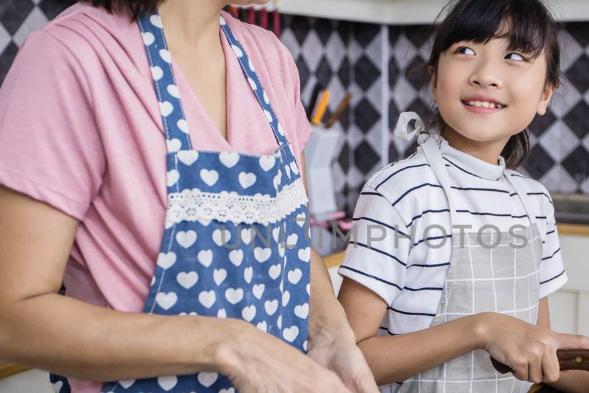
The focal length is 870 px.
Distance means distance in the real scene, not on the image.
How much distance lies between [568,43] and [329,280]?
215cm

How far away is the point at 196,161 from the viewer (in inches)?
34.9

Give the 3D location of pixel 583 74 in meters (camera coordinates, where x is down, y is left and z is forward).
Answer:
(-0.42, -0.99, 2.93)

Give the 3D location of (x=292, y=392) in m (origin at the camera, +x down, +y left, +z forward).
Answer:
(0.17, 0.00, 0.74)

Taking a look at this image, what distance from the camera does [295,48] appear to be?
2900 millimetres

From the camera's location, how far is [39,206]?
2.64 feet

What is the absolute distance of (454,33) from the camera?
48.7 inches

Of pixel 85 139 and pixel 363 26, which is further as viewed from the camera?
pixel 363 26

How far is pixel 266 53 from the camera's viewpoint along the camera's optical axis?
3.63ft

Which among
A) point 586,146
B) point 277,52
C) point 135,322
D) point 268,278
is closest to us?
point 135,322

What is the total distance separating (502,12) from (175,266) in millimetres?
625

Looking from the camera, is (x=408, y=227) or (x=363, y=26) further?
(x=363, y=26)

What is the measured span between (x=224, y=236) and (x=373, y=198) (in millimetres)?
333

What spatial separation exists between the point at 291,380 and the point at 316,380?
0.02 meters

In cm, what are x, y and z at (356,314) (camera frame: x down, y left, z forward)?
(15, -8, 113)

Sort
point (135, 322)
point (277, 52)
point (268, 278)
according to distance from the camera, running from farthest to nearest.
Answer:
point (277, 52) > point (268, 278) > point (135, 322)

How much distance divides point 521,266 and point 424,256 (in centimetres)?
17

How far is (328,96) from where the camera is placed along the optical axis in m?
2.91

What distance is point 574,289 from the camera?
2.52 meters

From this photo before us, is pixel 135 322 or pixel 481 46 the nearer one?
pixel 135 322

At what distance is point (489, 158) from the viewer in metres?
1.28

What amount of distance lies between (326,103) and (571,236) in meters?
0.88

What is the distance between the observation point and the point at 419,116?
1.35 m
